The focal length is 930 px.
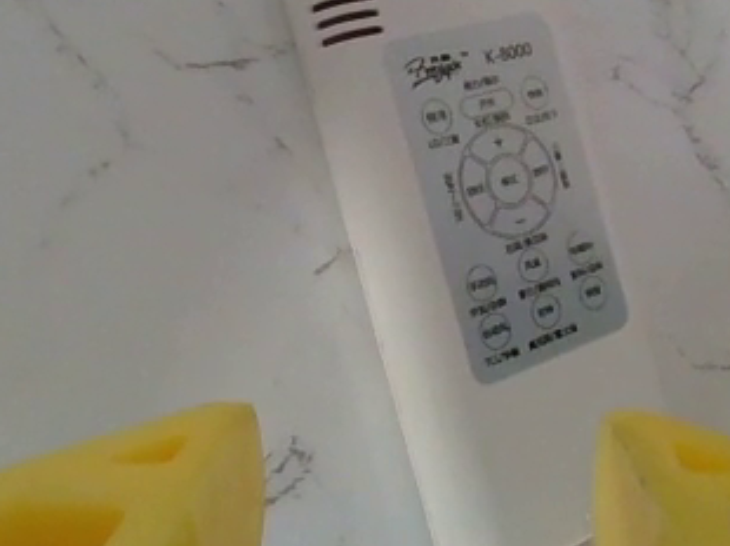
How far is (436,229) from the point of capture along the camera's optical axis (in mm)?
156

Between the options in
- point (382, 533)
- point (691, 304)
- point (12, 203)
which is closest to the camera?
point (12, 203)

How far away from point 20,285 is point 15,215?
0.43 inches

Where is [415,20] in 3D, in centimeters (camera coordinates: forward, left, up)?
(15.6, -0.9, 4.4)

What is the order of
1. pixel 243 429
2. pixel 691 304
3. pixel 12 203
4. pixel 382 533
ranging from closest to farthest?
pixel 243 429 → pixel 12 203 → pixel 382 533 → pixel 691 304

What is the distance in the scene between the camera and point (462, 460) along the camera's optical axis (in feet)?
0.520

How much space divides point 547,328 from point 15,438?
8.8 cm

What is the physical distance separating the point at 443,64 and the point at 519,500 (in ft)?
0.249

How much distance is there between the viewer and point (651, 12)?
0.665 feet

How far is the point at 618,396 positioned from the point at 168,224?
0.086 metres

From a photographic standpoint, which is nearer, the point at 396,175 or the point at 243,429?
the point at 243,429

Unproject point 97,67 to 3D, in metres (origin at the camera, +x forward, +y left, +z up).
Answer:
(0.152, 0.044, 0.034)

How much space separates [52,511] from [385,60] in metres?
0.099

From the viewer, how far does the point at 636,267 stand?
196mm

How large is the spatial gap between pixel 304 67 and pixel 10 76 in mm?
47

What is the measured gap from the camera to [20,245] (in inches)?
5.77

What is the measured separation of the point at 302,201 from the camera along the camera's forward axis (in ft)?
0.543

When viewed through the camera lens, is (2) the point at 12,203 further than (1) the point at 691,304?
No

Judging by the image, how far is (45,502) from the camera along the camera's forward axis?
0.074 m

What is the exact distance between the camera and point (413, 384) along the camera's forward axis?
0.529 ft

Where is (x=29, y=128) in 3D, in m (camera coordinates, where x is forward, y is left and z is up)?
(0.148, 0.053, 0.023)

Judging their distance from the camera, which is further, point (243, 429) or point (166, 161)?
point (166, 161)

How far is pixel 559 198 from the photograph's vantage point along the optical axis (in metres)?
0.167
